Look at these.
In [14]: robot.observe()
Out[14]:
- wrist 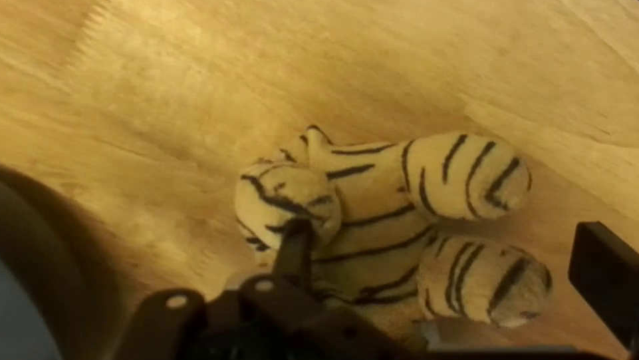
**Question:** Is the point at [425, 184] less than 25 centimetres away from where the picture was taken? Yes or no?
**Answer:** Yes.

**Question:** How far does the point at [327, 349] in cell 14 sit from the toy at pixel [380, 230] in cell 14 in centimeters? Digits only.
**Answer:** 8.7

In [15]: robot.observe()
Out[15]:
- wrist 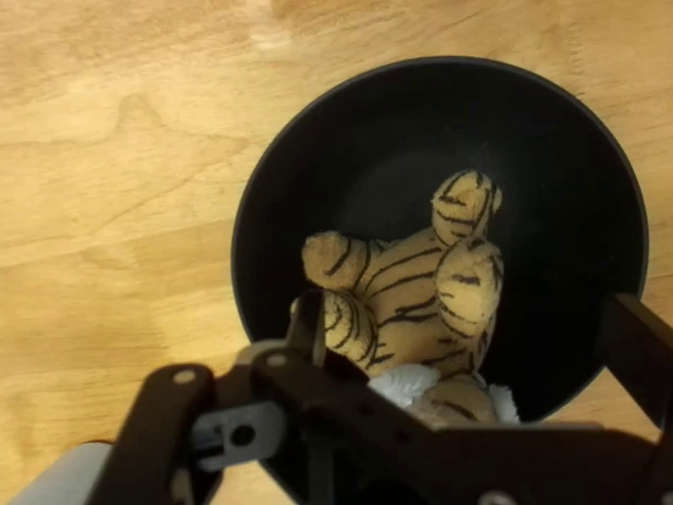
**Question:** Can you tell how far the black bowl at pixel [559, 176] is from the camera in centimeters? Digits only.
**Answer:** 23.0

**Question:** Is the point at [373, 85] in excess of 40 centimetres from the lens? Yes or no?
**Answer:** No.

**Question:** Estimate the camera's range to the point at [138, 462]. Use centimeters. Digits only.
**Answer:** 8.6

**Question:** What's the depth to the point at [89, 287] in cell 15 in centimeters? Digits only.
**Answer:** 29.7

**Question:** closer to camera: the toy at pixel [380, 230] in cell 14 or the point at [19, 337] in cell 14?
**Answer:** toy at pixel [380, 230] in cell 14

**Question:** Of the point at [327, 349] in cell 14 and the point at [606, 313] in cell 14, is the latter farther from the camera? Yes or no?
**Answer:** Yes.

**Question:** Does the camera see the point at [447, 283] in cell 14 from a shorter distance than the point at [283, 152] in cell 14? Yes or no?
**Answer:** Yes.

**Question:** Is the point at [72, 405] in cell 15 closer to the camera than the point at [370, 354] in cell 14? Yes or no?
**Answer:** No.

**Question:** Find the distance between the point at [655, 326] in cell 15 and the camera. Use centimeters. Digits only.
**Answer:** 12.8

